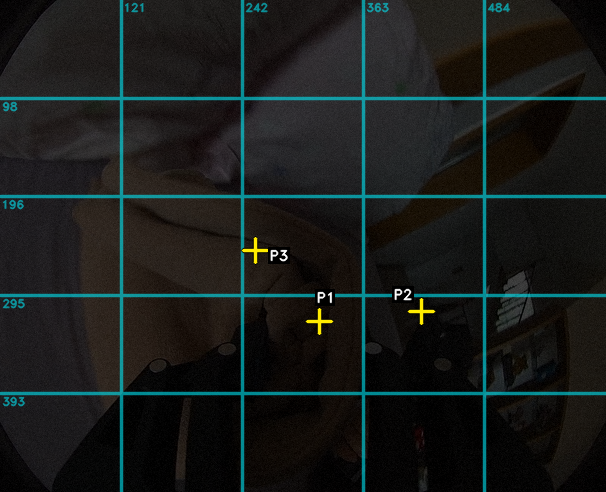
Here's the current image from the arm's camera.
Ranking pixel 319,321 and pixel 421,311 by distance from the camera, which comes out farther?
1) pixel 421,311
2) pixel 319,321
1
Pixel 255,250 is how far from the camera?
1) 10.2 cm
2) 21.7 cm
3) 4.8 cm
1
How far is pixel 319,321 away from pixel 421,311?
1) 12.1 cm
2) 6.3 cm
1
